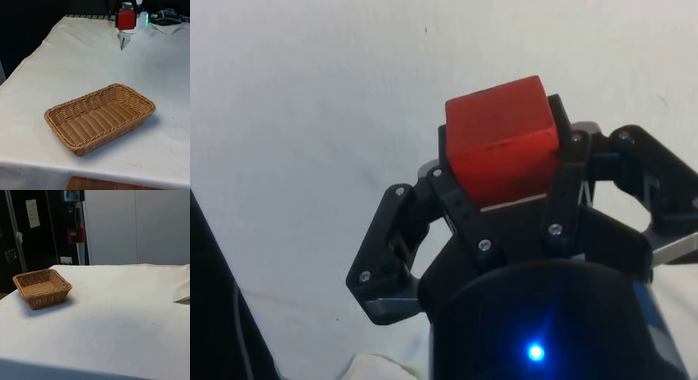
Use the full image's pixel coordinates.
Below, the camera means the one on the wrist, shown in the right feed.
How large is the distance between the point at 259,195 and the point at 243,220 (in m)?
0.048

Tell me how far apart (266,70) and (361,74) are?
94 millimetres

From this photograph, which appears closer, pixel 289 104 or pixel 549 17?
pixel 549 17

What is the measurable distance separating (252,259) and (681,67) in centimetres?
56.5

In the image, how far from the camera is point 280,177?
1.866 ft

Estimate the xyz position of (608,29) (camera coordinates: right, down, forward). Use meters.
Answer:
(0.156, -0.162, 0.466)

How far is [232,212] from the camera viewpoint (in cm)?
60.2

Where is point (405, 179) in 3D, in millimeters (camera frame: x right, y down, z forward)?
(-48, -23, 571)

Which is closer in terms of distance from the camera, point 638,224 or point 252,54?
point 252,54

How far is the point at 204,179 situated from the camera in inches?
22.45

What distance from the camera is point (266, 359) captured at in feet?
2.672

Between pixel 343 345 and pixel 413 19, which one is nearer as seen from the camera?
pixel 413 19

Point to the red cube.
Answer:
(502,142)

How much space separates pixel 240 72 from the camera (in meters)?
0.488

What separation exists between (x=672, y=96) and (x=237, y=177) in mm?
490

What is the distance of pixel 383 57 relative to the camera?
0.480 m

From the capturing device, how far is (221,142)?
539 mm

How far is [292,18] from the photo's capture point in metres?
0.456
